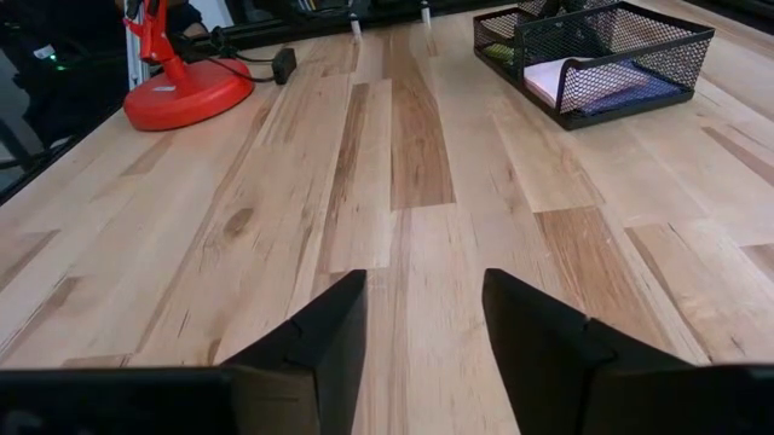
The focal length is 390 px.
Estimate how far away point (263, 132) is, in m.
0.383
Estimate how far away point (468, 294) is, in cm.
20.1
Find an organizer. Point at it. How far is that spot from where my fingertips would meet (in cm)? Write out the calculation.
Where the fingertips would meet: pixel (433, 284), depth ≈ 10.9 cm
Organizer: pixel (648, 82), depth ≈ 30.4 cm
Ahead = object depth - fingertip depth = 30.4 - 10.9 = 19.5 cm
Right of the fingertips ≈ 18.7 cm
Down from the fingertips ≈ -12.4 cm
Distance = √(ahead² + right² + down²) = √(19.5² + 18.7² + (-12.4)²) = 29.7 cm
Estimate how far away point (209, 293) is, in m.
0.228
